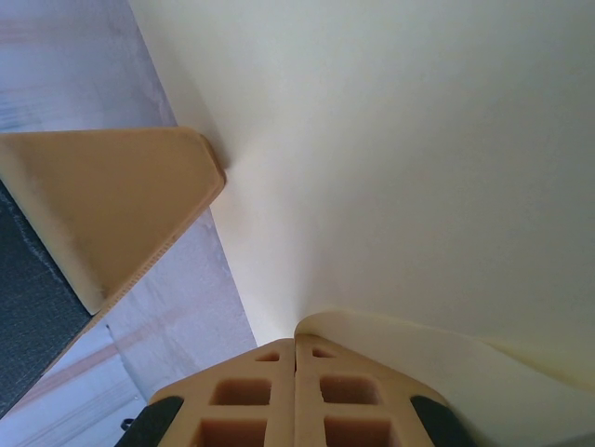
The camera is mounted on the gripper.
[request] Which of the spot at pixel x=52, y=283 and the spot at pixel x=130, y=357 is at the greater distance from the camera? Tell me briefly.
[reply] The farther one is the spot at pixel x=130, y=357.
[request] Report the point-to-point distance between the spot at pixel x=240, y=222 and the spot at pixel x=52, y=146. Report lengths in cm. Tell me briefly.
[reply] Best guess: 4.5cm.
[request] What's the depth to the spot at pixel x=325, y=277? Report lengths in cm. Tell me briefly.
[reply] Around 7.7cm.
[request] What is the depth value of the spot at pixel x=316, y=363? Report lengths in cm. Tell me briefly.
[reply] The camera is 7.5cm from the spot at pixel x=316, y=363.
